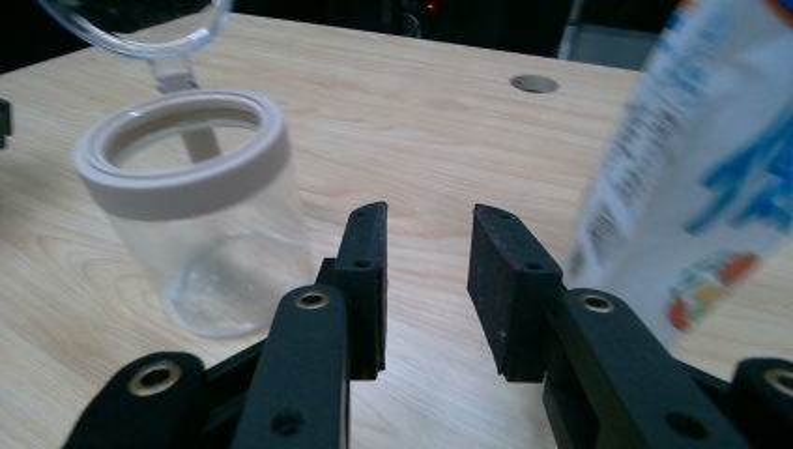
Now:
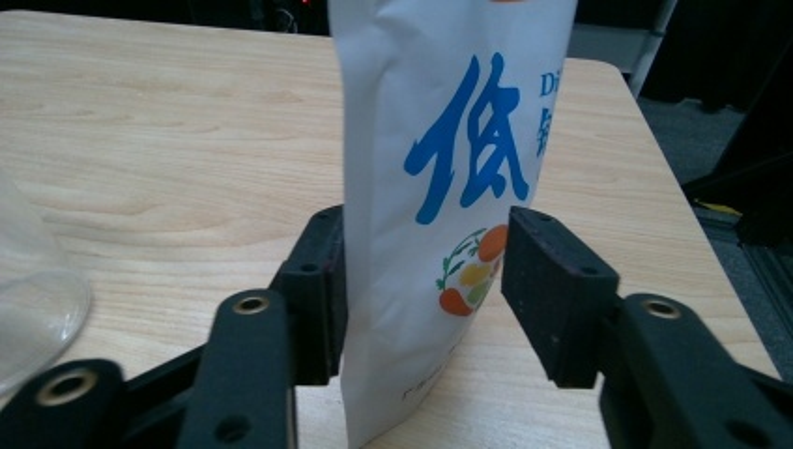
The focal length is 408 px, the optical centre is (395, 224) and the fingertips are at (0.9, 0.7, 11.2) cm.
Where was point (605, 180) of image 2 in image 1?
out of view
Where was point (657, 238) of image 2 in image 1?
out of view
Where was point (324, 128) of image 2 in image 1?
[492, 137]
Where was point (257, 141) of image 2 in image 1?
[431, 143]
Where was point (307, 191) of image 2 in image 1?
[485, 196]
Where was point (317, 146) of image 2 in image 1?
[488, 154]
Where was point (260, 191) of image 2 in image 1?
[441, 191]
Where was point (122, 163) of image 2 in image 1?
[317, 150]
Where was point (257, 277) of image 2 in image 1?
[450, 268]
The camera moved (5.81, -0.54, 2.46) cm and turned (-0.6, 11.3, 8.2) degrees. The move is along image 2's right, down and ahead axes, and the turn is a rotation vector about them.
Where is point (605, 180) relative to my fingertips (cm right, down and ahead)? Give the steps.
Same point in image 1: out of view, so can't triangulate
Depth by eye ≈ 27.3 cm
Right of the camera = (x - centre x) · depth / focal length = (605 - 395) · 27.3 / 408 = 14.1 cm
Down from the camera = (y - centre y) · depth / focal length = (180 - 224) · 27.3 / 408 = -2.9 cm
Offset = (right, down, depth) - fingertips = (14.1, -2.9, 27.3) - (0.9, 0.7, 11.2) = (13.2, -3.6, 16.1) cm
Between the fingers? no
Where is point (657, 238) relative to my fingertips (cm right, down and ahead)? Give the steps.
Same point in image 1: out of view, so can't triangulate
Depth by eye ≈ 23.1 cm
Right of the camera ≈ 15.0 cm
Down from the camera ≈ 0.8 cm
Offset = (right, down, depth) - fingertips = (15.0, 0.8, 23.1) - (0.9, 0.7, 11.2) = (14.1, 0.1, 11.9) cm
Between the fingers? no
